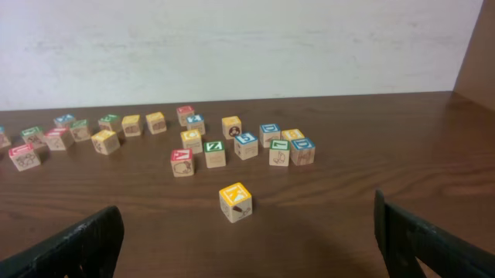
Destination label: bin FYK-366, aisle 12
How wide does the hand have to open to take the lone yellow block at [236, 200] in inches? Digits only. 1.6
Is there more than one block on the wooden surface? Yes, there are many blocks on it.
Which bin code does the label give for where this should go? FYK-366
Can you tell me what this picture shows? Small colourful blocks are scattered over a dark brown wooden surface in front of a plain pale wall, with two dark gripper fingers at the lower edges.
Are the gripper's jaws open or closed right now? Wide open
